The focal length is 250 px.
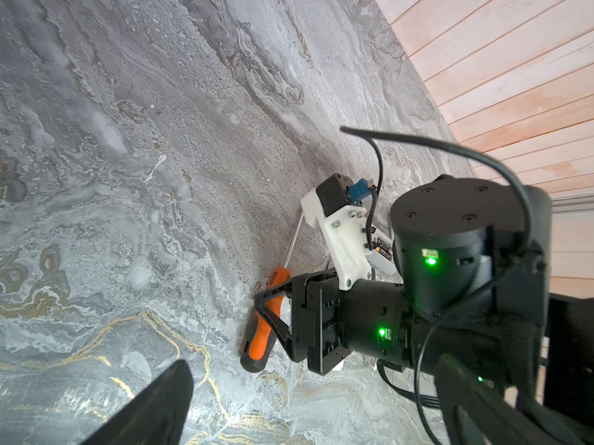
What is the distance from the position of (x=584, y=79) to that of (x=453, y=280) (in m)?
0.681

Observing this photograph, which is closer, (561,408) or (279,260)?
(561,408)

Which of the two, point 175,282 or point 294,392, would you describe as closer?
point 175,282

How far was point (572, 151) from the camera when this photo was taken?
1.942ft

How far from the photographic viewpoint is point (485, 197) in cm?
12.6

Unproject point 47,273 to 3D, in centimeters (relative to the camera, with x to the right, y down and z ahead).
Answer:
(-17.7, 3.4, 18.9)

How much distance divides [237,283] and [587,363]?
0.259m

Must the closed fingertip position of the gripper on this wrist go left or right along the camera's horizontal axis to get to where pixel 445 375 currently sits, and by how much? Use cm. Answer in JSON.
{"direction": "right", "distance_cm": 4.7}

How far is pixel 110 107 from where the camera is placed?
219 mm

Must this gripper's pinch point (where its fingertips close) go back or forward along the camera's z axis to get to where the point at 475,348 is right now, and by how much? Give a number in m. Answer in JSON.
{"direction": "forward", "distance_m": 0.039}

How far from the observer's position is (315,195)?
22.1cm

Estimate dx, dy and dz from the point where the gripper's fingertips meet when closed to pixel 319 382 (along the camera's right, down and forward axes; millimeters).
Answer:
(25, 142, 226)

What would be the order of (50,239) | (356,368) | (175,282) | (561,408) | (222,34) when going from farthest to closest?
1. (356,368)
2. (222,34)
3. (175,282)
4. (50,239)
5. (561,408)

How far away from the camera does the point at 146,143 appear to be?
0.232 m

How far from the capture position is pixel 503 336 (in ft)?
0.385

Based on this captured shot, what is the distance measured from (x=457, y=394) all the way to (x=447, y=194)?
0.098 meters

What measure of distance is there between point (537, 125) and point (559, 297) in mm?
654

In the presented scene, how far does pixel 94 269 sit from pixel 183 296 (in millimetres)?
69

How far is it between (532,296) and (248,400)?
0.266 metres

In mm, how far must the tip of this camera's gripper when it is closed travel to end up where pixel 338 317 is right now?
113

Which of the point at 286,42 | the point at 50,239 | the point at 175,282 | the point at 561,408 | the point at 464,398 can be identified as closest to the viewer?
the point at 464,398

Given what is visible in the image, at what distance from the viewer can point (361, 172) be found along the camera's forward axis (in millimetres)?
399

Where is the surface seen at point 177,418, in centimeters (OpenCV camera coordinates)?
(-4.0, 6.2, 8.5)

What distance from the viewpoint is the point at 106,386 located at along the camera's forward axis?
20.0 centimetres

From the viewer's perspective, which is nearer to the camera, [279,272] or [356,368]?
[279,272]

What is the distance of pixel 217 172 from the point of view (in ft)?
0.870

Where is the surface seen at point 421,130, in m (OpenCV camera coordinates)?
(0.273, -0.186, 0.532)
